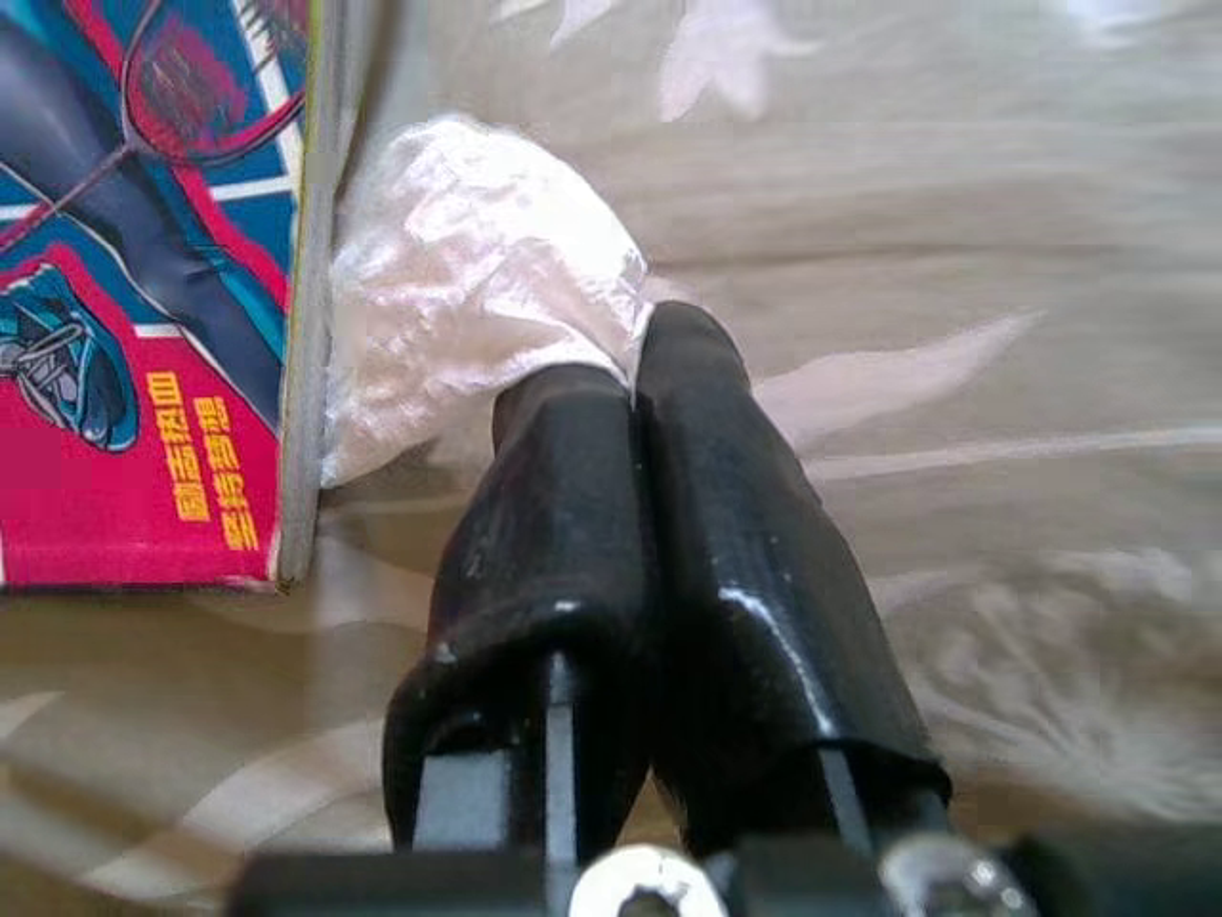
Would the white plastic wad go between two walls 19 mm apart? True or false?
false
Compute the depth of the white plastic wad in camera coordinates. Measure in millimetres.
100 mm
